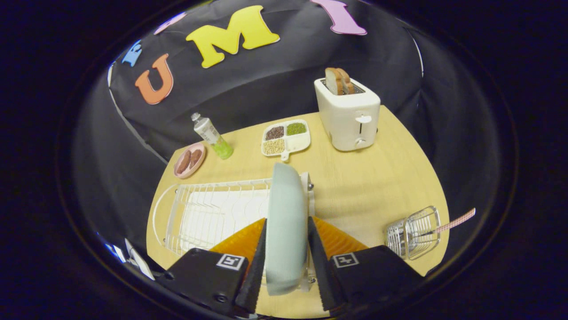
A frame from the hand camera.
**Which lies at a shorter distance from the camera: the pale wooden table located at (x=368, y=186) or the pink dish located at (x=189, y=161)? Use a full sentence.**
Checking the pale wooden table located at (x=368, y=186) against the pink dish located at (x=189, y=161), the one with less depth is the pale wooden table.

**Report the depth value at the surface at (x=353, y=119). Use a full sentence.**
The range from the camera to the surface at (x=353, y=119) is 29.3 cm.

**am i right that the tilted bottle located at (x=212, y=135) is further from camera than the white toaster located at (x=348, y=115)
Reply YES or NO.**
YES

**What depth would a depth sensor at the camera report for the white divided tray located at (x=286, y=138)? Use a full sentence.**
The depth of the white divided tray located at (x=286, y=138) is 49.5 cm.

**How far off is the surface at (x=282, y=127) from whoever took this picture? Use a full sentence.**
The surface at (x=282, y=127) sits 54.8 cm from the camera.

